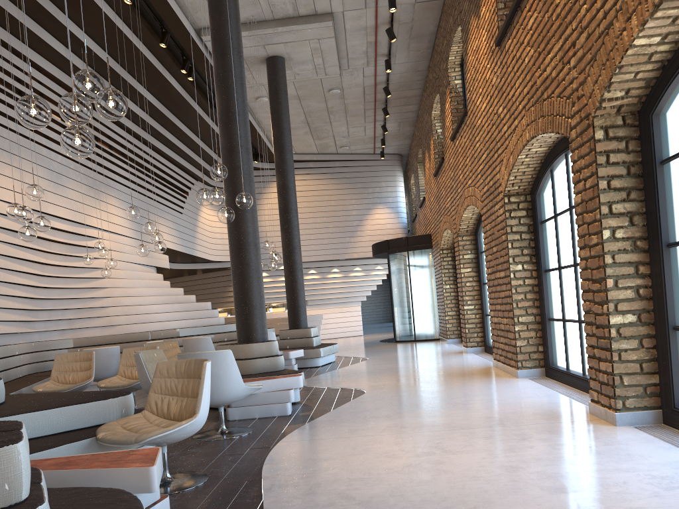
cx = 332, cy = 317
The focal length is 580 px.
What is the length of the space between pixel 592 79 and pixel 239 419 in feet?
13.9

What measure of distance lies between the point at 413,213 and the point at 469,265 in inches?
391

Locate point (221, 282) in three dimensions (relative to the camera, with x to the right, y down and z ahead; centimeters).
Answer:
(-388, -123, 2046)

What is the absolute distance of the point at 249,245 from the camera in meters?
6.95

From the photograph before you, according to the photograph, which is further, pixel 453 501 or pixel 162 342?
pixel 162 342

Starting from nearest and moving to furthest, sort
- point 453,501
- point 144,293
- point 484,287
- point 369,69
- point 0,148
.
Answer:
point 453,501, point 0,148, point 484,287, point 144,293, point 369,69

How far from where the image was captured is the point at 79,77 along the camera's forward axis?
122 inches

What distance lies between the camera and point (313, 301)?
20669mm

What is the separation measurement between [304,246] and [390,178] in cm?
376

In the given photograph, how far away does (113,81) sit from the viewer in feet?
35.6

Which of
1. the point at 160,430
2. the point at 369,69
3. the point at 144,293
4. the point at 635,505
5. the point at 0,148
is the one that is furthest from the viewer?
the point at 369,69

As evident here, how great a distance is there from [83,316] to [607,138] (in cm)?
930

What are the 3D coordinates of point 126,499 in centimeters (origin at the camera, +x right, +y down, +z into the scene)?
(-79, 70, 226)

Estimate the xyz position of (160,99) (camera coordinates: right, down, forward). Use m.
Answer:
(-3.64, -4.62, 12.38)

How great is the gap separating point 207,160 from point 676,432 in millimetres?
15035

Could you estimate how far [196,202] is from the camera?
1714 centimetres

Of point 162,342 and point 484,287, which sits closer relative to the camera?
point 162,342

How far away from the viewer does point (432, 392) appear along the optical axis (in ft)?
21.5

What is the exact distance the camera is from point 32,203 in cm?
863

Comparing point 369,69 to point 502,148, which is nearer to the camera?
point 502,148

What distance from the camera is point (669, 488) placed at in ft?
9.36

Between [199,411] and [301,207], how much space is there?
642 inches

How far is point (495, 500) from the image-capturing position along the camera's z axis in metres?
2.89
